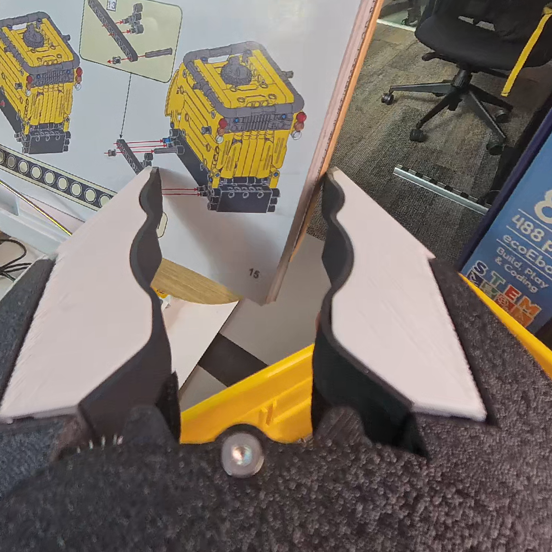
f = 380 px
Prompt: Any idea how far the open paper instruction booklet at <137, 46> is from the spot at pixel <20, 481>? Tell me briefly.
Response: Around 133 mm.

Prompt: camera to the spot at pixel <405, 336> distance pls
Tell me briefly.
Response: Roughly 78 mm from the viewpoint.

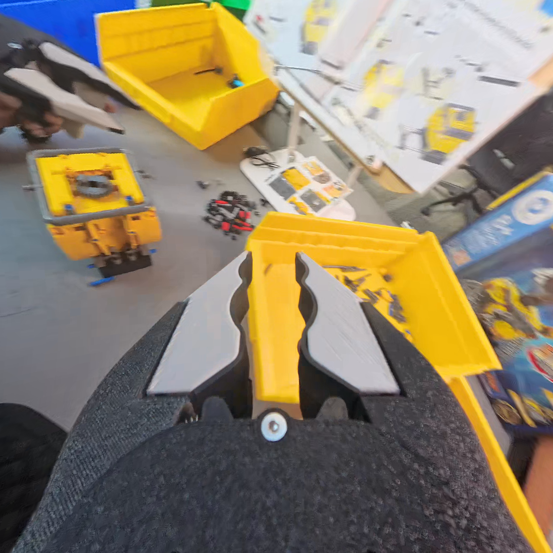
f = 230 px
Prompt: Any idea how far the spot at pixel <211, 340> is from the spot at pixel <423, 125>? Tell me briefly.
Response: Around 338 mm.

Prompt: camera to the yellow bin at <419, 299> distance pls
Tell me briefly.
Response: Roughly 385 mm from the viewpoint.

